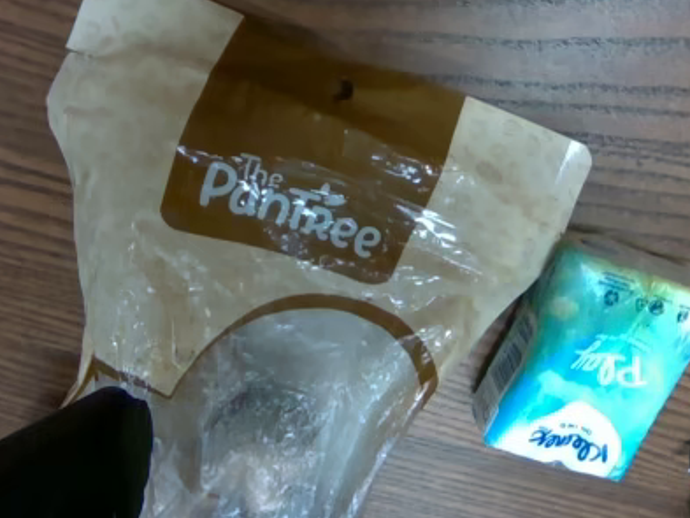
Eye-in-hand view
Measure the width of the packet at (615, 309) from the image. about 5.3 cm
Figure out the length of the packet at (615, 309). about 7.7 cm
